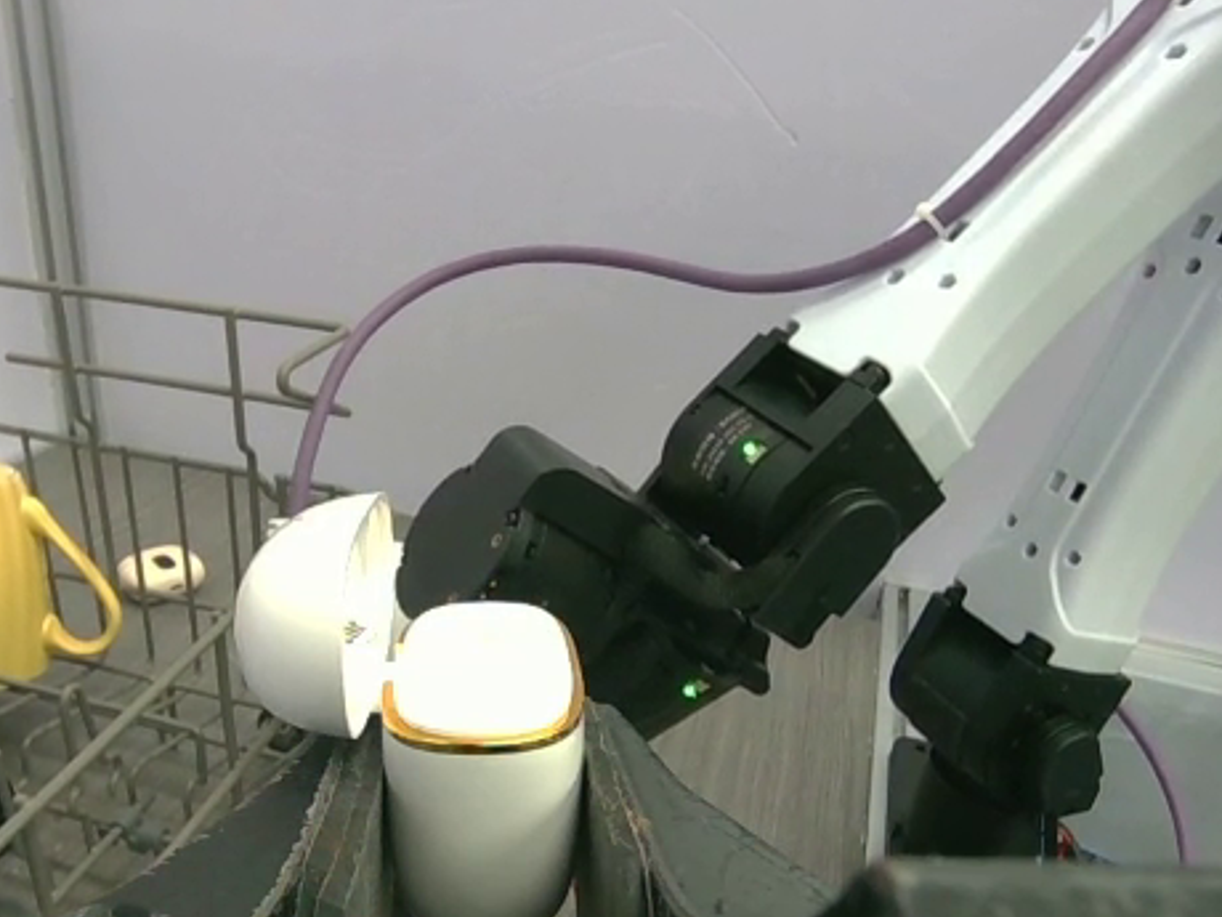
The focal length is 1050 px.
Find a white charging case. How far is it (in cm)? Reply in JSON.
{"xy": [482, 817], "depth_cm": 10.8}
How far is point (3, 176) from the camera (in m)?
0.81
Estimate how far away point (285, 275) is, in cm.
82.1
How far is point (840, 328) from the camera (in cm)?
33.7
